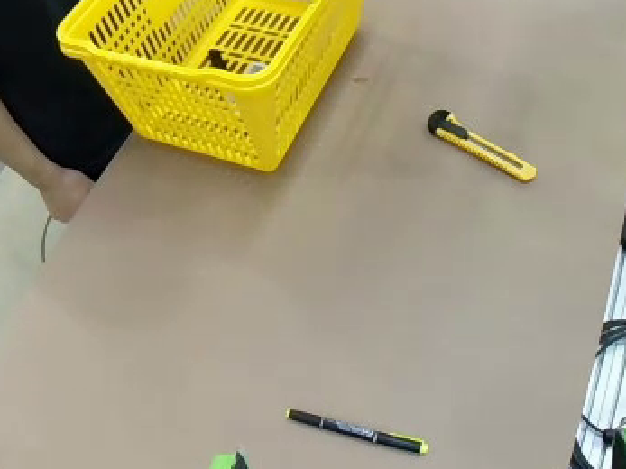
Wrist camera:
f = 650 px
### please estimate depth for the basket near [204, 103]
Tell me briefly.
Roughly 0.632 metres.

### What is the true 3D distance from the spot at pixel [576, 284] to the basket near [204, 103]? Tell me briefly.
Close to 0.423 metres.

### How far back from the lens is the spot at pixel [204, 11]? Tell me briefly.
Roughly 0.849 metres.

